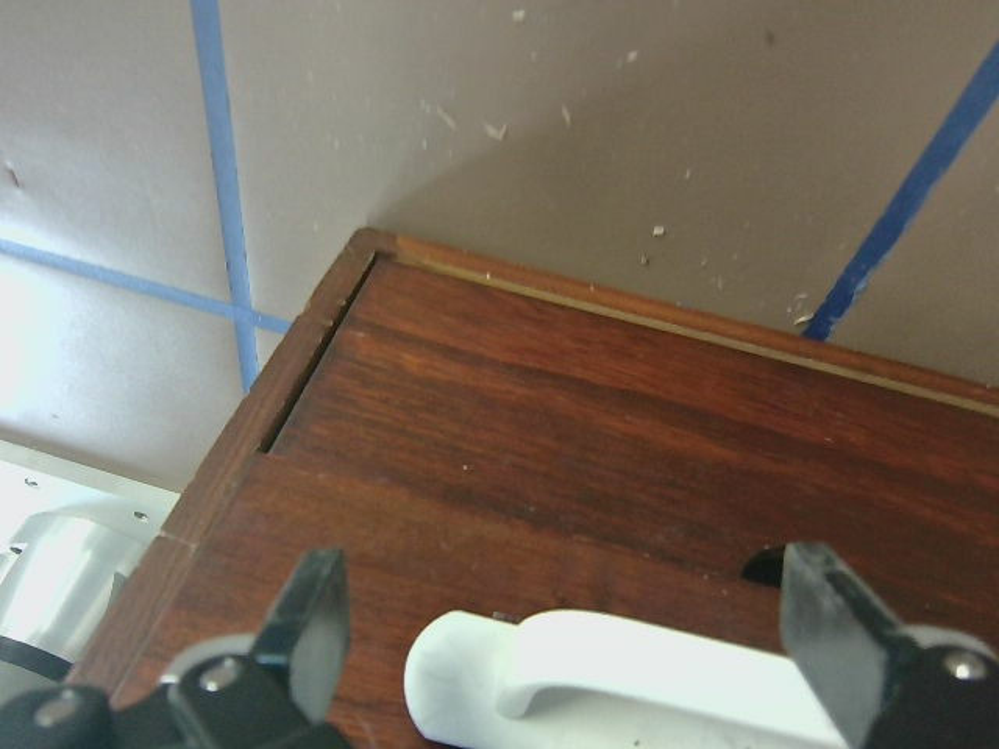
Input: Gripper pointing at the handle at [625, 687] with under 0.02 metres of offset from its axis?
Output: no
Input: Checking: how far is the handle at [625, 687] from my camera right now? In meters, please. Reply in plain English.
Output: The depth at the handle at [625, 687] is 0.169 metres.
